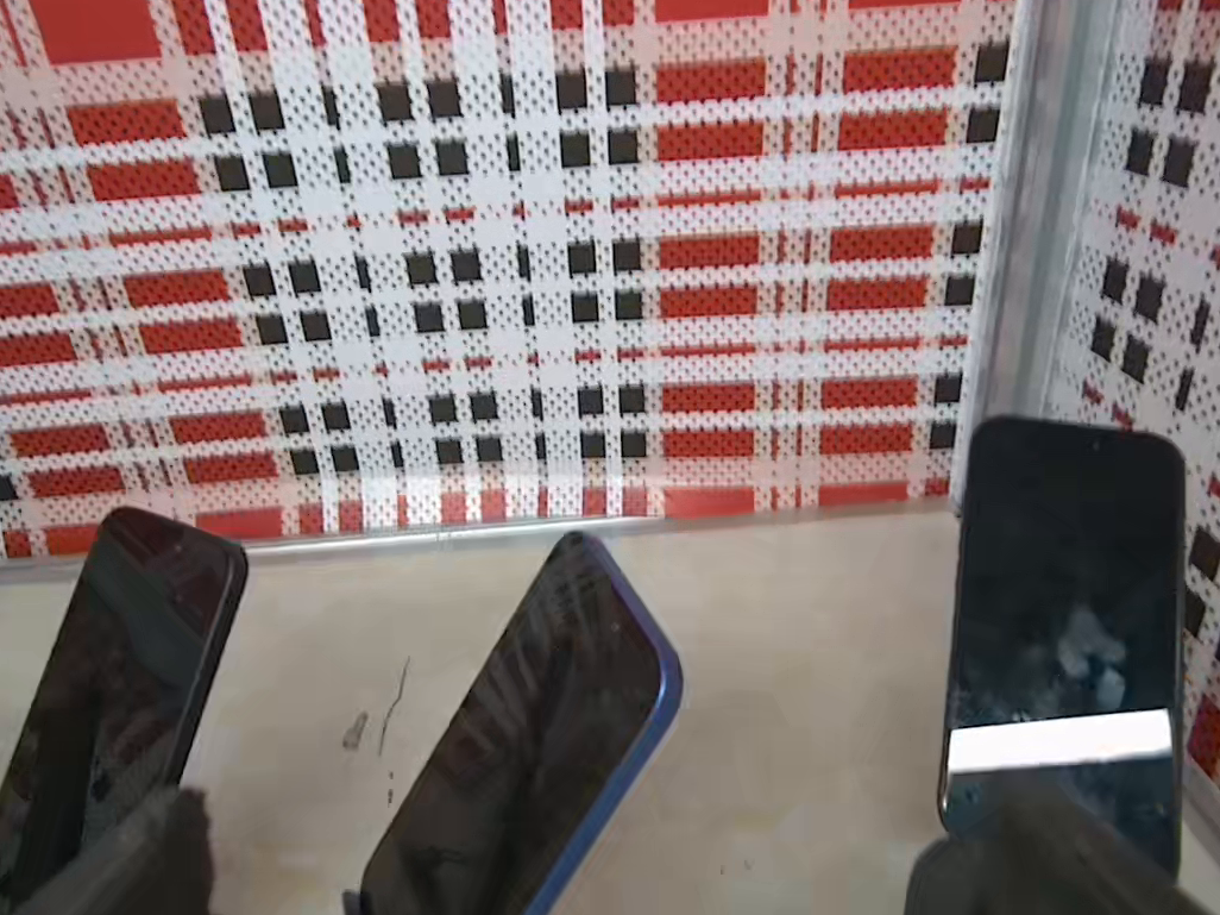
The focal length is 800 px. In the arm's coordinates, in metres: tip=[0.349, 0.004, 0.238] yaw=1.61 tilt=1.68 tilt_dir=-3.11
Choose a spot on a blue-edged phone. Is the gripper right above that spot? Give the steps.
Blue-edged phone: at (514, 762)
Going straight down, the gripper lands: below the picture
Gap right in the picture ≈ -0.027 m
Gap up in the picture ≈ 0.111 m
Picture right, in the arm's axes = (cos(yaw), sin(yaw)) = (cos(1.61), sin(1.61)) = (-0.039, 0.999)
Picture up, in the arm's axes = (-sin(yaw), cos(yaw)) = (-0.999, -0.039)
Move = gap right × picture right + gap up × picture up = -0.027 × (-0.039, 0.999) + 0.111 × (-0.999, -0.039) = (-0.110, -0.031) m
Goal = tip + move = (0.349, 0.004) + (-0.110, -0.031) = (0.239, -0.027) m
Distance to move = √((-0.110)² + (-0.031)²) = 0.114 m
Lined up (within 0.02 m)? 0.114 ≥ 0.02, so no
